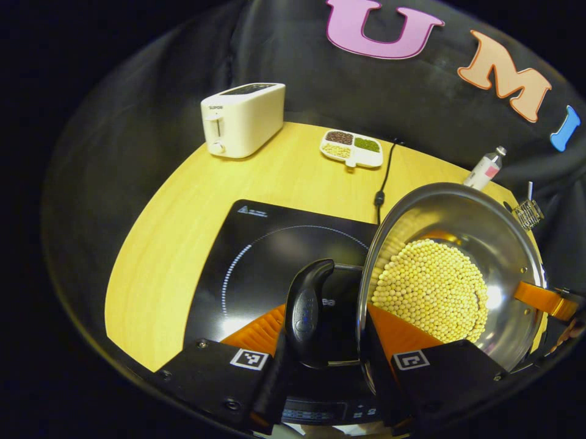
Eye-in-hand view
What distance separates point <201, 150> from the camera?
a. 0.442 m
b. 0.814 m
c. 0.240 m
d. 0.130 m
a
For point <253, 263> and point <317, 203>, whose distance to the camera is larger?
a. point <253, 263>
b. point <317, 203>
b
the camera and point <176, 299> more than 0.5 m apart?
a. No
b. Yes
a
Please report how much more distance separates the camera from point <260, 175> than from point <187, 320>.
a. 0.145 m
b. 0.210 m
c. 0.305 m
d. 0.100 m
b
